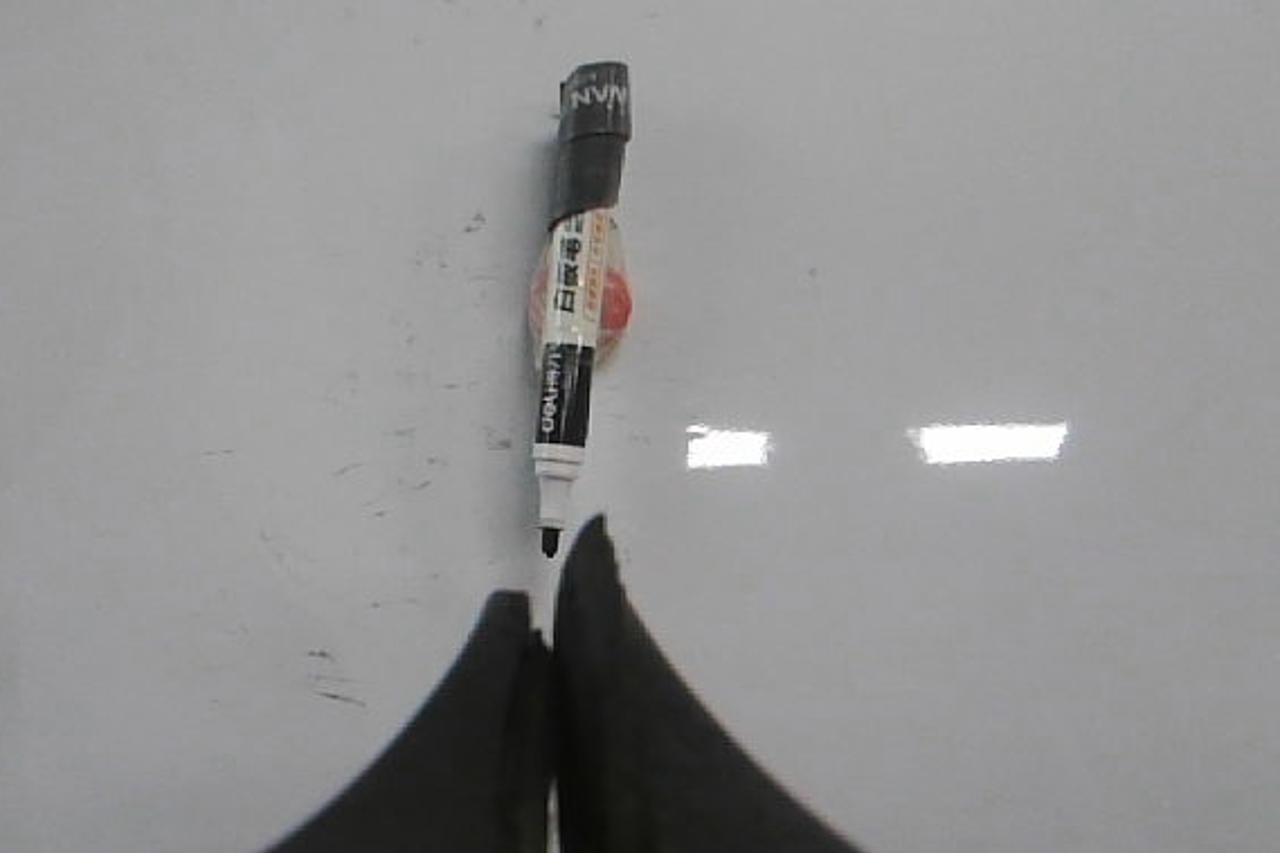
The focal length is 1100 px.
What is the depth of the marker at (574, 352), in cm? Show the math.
Real span ~ 13.3 cm
Opposite edges: (558, 542), (599, 64)
Span in the image = sqrt((599 - 558)**2 + (542 - 64)**2) = 480 px
Distance = focal length * real span / span in the image = 1100 * 13.3 / 480 = 30.5 cm
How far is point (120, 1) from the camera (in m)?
0.347
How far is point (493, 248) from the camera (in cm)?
33.4
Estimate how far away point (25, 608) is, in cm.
33.0
